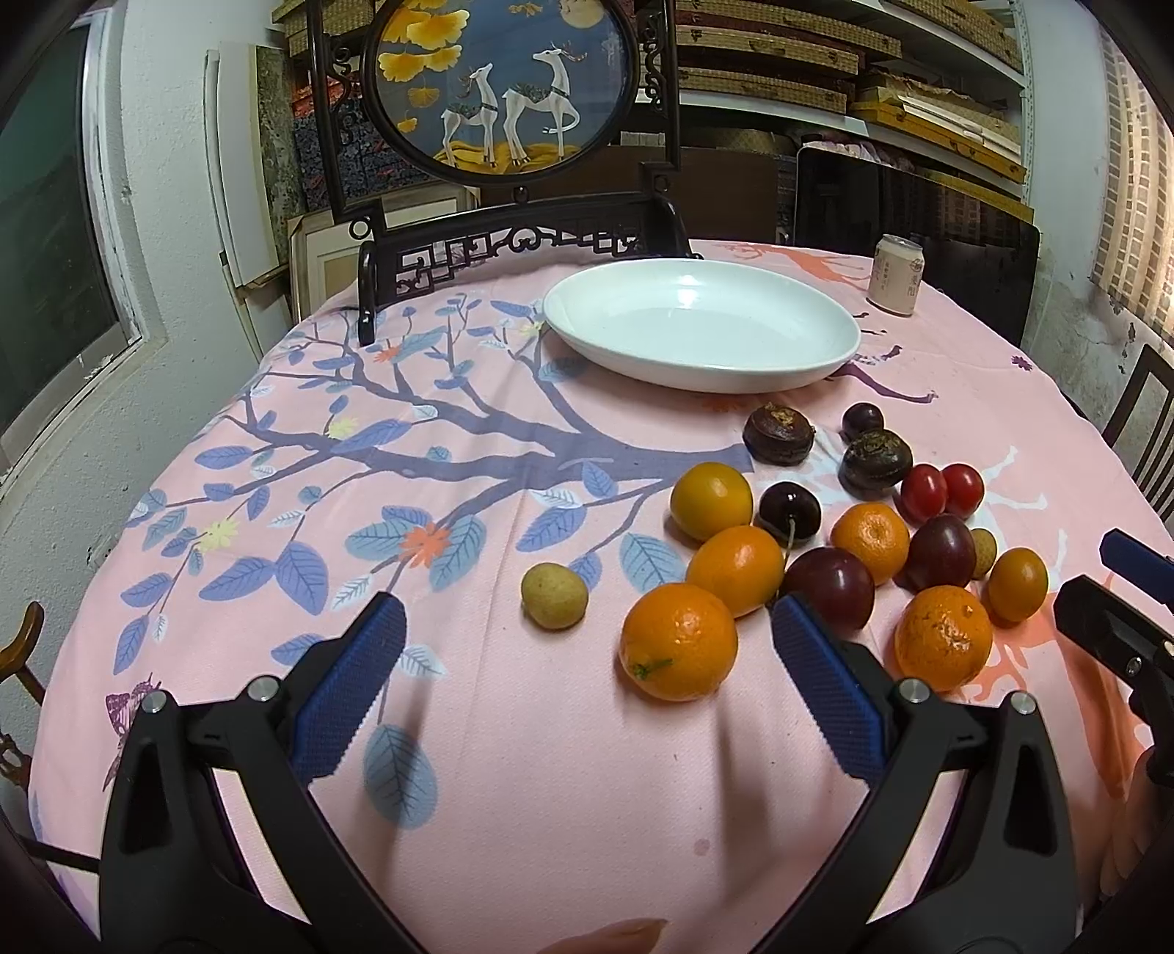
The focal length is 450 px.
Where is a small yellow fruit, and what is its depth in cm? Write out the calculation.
Location: (552, 591)
Endpoints: (554, 563), (554, 630)
Size in the image = 630 - 563 = 67 px
Actual size ≈ 2.6 cm
Depth = focal length * actual size / size in the image = 450 * 2.6 / 67 = 17.5 cm
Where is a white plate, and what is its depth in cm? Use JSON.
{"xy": [674, 323], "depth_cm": 36.7}
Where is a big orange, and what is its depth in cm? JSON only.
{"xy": [679, 643], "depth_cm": 12.8}
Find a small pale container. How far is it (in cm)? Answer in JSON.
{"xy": [899, 263], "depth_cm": 38.9}
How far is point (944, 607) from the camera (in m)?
0.126
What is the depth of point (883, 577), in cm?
16.2
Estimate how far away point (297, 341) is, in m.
0.397
